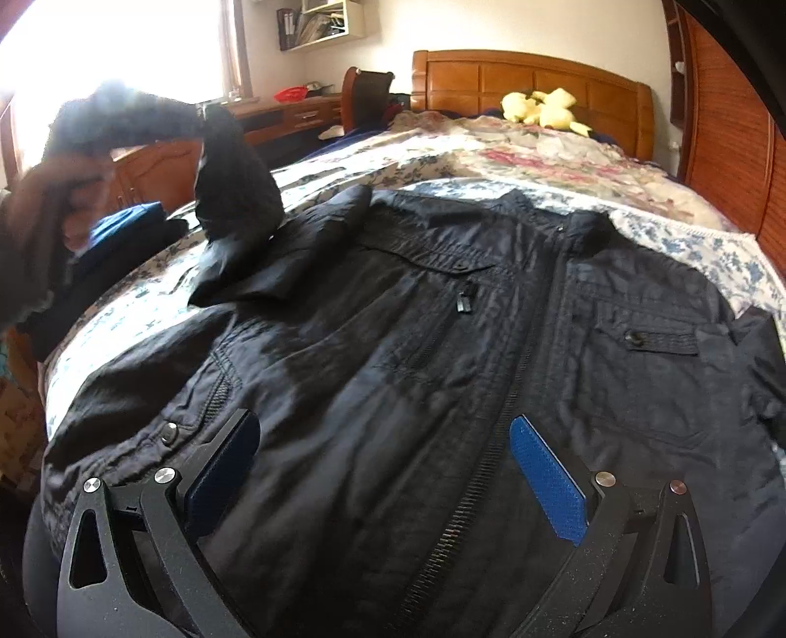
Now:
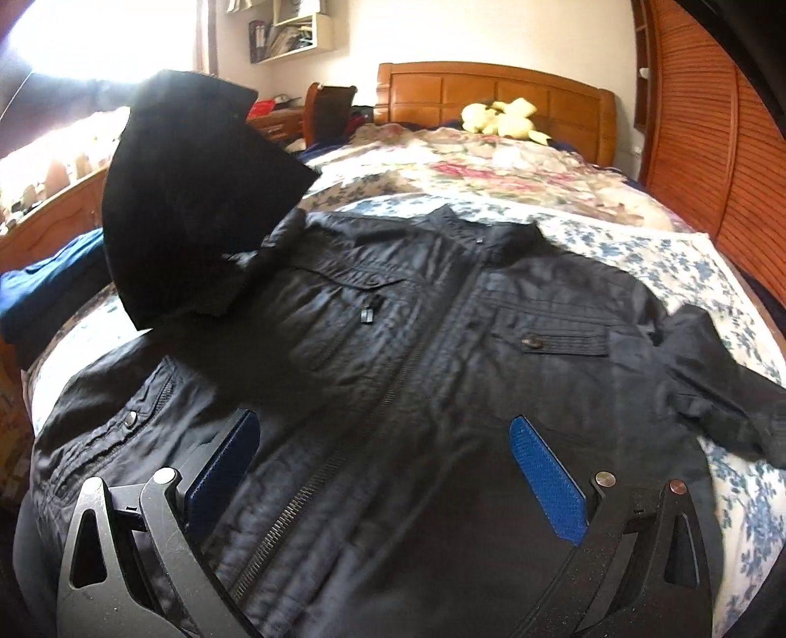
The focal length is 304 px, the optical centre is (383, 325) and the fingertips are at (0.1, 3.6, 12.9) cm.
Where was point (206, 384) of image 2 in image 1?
[280, 387]
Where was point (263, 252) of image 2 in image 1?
[330, 226]
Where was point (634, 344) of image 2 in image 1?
[720, 343]
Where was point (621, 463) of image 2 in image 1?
[720, 464]
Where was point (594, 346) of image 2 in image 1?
[687, 345]
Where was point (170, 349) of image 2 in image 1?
[221, 340]
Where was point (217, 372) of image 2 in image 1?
[291, 371]
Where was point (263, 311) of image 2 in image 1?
[338, 295]
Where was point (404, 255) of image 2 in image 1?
[486, 239]
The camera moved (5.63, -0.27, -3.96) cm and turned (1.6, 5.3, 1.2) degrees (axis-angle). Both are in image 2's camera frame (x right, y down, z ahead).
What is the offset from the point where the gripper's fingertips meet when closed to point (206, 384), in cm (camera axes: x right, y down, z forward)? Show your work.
Match in image 1: (280, 387)
Lens distortion: too large to triangulate
Depth by eye ~ 19.1 cm
Right of the camera ~ -12.9 cm
Down from the camera ~ 4.3 cm
Offset = (right, down, depth) - fingertips = (-12.9, 4.3, 19.1) - (0.1, 3.6, 12.9) = (-13.0, 0.7, 6.2) cm
Between the fingers? no
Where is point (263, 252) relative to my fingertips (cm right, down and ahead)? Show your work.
Match in image 1: (330, 226)
Lens distortion: too large to triangulate
Depth by eye ~ 31.6 cm
Right of the camera ~ -13.6 cm
Down from the camera ~ -8.3 cm
Offset = (right, down, depth) - fingertips = (-13.6, -8.3, 31.6) - (0.1, 3.6, 12.9) = (-13.7, -11.9, 18.7) cm
Between the fingers? no
